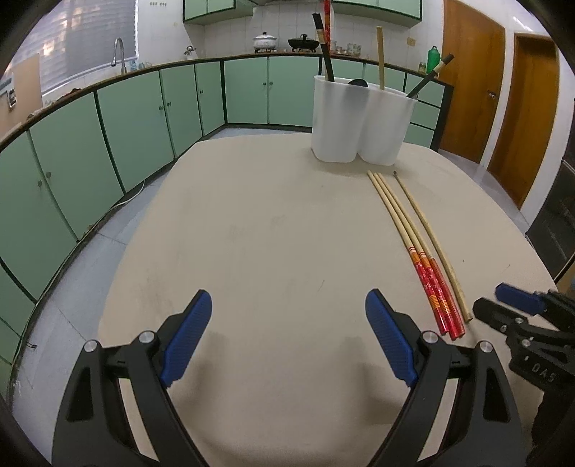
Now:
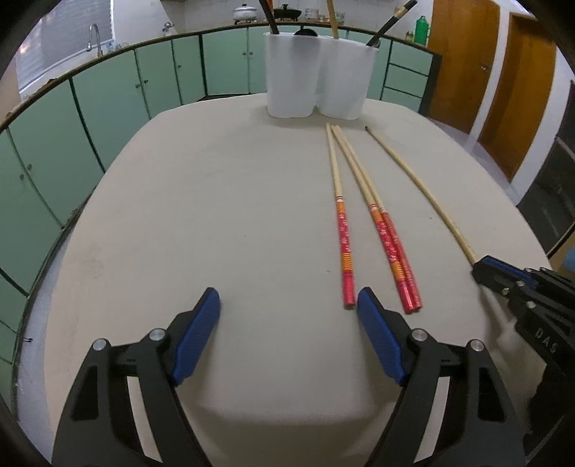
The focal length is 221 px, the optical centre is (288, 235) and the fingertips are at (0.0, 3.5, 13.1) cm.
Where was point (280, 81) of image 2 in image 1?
[330, 128]
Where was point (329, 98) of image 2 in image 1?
[370, 145]
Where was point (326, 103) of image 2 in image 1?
[366, 149]
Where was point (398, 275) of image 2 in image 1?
[436, 306]
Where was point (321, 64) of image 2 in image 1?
[367, 113]
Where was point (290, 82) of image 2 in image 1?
[339, 129]
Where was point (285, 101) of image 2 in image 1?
[332, 147]
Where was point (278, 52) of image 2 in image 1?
[331, 100]
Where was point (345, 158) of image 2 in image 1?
[386, 206]
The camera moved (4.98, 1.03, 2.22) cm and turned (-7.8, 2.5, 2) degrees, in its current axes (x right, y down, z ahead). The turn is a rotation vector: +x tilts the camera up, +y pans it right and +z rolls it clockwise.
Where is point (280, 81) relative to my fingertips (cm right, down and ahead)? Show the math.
In image 1: (330, 128)
Lens distortion: too large to triangulate
Depth ≈ 22.8 cm
Right of the camera ≈ -1.1 cm
Down from the camera ≈ -19.2 cm
From the fingertips = (right, down, depth) - fingertips = (-1.1, -19.2, 22.8) - (0.0, 3.5, 13.1) = (-1.1, -22.7, 9.7) cm
Would closing now pinch that exact spot? no
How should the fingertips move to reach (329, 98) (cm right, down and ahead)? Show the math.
In image 1: (370, 145)
Lens distortion: too large to triangulate
Depth ≈ 26.3 cm
Right of the camera ≈ 5.6 cm
Down from the camera ≈ -19.1 cm
From the fingertips = (right, down, depth) - fingertips = (5.6, -19.1, 26.3) - (0.0, 3.5, 13.1) = (5.6, -22.6, 13.2) cm
Would closing now pinch that exact spot? no
